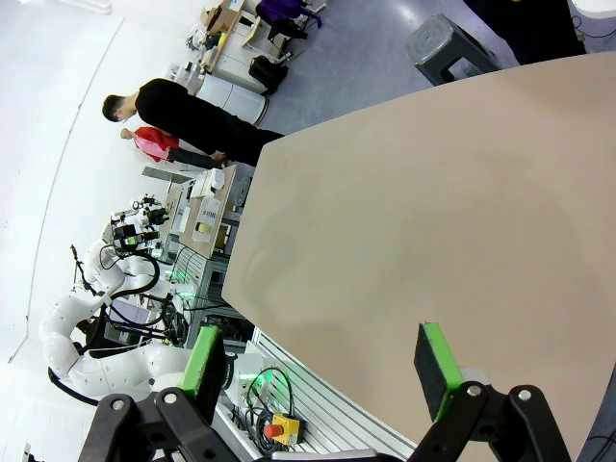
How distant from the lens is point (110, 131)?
3.927 m

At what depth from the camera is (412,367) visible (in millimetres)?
488

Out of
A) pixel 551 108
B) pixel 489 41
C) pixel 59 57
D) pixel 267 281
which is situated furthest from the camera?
pixel 59 57

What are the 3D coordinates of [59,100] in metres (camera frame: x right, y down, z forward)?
(-3.259, -1.766, 3.464)

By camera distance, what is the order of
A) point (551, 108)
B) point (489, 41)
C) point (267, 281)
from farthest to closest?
point (489, 41), point (267, 281), point (551, 108)

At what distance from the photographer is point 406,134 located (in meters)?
0.638

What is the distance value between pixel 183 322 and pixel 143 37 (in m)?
4.081

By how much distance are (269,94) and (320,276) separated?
4.112 m

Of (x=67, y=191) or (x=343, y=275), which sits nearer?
(x=343, y=275)

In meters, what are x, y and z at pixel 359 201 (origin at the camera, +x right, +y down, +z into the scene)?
(0.103, -0.071, 0.713)

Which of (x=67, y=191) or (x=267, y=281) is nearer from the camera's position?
(x=267, y=281)

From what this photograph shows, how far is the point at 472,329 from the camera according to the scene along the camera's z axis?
16.76 inches

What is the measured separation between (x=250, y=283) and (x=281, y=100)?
131.28 inches

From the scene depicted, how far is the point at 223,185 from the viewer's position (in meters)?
2.222

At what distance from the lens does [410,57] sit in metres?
1.390

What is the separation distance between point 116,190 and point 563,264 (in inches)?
185.22

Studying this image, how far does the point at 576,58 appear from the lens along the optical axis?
1.168ft

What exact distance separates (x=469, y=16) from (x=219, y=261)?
7.190ft

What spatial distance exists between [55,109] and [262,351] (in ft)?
14.393

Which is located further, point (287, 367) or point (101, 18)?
point (101, 18)

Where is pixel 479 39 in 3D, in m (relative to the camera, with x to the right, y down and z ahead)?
(0.941, -1.085, 1.553)

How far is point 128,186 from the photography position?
13.541 feet

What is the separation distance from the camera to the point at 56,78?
11.109 feet
